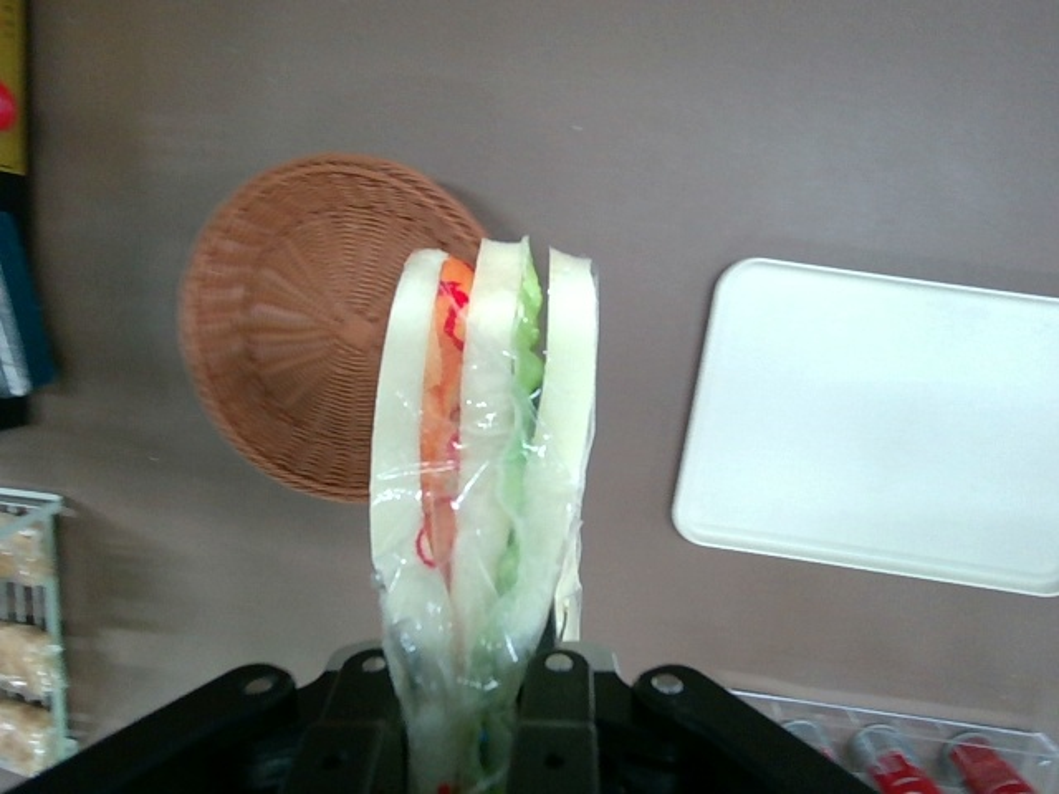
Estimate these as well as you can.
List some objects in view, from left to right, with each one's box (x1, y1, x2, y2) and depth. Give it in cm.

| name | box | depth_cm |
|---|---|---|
| wrapped bread | [0, 513, 55, 584] | 63.0 |
| brown wicker basket | [180, 154, 485, 501] | 57.8 |
| white rectangular tray | [673, 260, 1059, 596] | 57.2 |
| clear plastic container | [736, 691, 1059, 794] | 62.8 |

